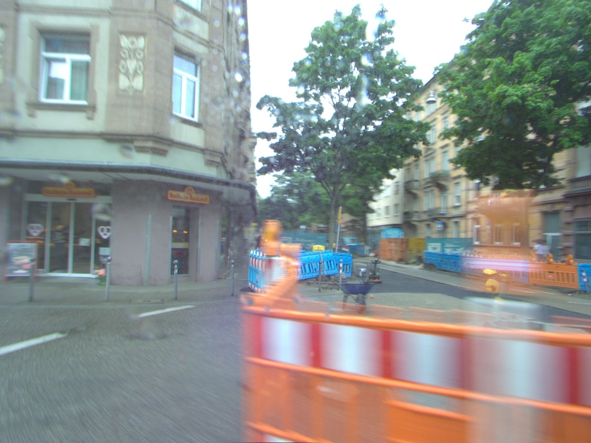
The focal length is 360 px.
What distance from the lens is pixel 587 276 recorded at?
44.9 ft

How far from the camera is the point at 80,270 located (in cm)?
1253

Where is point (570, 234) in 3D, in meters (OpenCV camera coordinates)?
(16.20, 0.76, 22.37)

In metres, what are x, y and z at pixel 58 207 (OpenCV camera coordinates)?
(-11.04, -0.63, 16.36)

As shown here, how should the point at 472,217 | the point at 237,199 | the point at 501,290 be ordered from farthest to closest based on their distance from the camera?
the point at 472,217, the point at 237,199, the point at 501,290

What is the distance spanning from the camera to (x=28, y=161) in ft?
29.5

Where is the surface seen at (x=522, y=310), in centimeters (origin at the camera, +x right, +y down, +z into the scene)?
(568, 214, 938)

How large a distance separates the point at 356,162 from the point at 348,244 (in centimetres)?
3637

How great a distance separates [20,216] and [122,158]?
3.55 metres

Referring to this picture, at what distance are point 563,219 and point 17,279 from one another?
27.5 meters

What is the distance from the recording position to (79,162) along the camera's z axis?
10272mm

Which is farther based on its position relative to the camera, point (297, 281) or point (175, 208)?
point (175, 208)

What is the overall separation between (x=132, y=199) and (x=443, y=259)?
18472 mm

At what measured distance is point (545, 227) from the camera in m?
24.6

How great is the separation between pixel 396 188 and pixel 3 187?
46.9 meters

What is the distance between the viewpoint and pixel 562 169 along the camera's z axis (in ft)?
75.8

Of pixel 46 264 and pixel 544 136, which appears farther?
pixel 544 136

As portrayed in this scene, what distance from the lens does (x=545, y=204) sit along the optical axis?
24.4 metres

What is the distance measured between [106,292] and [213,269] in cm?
442

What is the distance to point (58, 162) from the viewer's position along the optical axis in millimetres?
10206

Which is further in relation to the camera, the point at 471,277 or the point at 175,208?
the point at 471,277

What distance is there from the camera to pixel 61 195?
1056 cm

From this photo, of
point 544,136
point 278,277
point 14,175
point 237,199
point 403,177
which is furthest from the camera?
point 403,177
